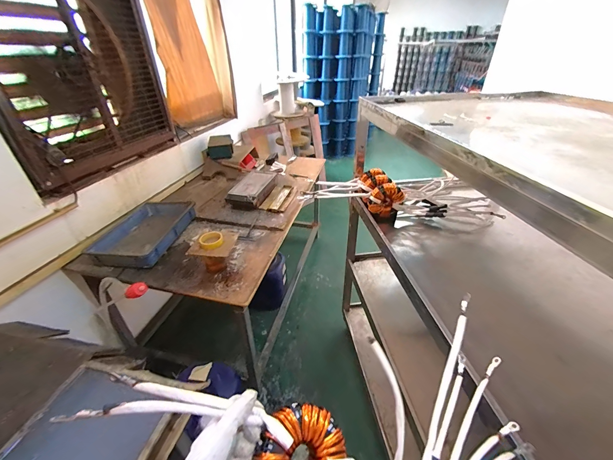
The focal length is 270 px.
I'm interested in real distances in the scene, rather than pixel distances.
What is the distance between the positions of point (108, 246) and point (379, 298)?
130.0cm

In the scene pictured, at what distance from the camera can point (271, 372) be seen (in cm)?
160.4

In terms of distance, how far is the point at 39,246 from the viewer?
1061 millimetres

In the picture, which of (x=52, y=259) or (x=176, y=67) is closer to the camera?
(x=52, y=259)

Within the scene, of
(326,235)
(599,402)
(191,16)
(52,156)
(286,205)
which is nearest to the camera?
(599,402)

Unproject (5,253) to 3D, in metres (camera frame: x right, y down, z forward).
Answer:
(-1.039, 0.082, 0.947)

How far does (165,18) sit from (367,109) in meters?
1.568

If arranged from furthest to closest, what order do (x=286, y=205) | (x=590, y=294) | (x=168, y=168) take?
(x=168, y=168)
(x=286, y=205)
(x=590, y=294)

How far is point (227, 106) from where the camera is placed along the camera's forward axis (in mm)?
2462

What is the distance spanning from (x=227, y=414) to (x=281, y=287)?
4.849 feet

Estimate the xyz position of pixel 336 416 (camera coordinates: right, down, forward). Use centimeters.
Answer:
(16.0, 98.0, 144.1)

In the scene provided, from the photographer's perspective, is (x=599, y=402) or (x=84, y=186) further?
(x=84, y=186)

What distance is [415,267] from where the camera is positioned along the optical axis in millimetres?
910

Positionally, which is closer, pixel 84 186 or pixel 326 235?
pixel 84 186

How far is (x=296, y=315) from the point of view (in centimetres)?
195.3

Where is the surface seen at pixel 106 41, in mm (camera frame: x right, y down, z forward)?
(-935, -877, 1280)

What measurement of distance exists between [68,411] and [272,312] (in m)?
1.255

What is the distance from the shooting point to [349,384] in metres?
1.585

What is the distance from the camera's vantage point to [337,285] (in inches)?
89.08

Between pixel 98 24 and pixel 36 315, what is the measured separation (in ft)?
4.316

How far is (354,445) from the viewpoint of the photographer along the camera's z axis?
1.315 meters

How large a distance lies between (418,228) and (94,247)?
137.8cm

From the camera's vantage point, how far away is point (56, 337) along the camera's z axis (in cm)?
94.0
